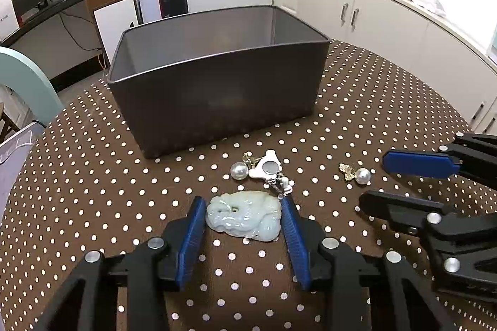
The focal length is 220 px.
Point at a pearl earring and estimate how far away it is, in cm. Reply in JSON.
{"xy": [239, 171], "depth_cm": 13.2}
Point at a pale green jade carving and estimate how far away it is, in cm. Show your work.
Pixel: (243, 216)
Edge pixels: (242, 238), (245, 190)
Size in pixels = √((245 - 242)² + (238 - 190)²) = 48 px
Physical size ≈ 2.7 cm
Distance from the camera = focal length · physical size / size in pixels = 220 · 2.7 / 48 = 12.4 cm
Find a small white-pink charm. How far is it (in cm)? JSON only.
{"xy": [282, 185], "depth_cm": 12.7}
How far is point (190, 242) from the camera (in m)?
0.083
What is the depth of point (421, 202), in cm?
8.2
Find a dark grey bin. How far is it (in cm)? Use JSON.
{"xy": [214, 85], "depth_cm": 12.1}
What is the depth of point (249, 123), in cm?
15.7
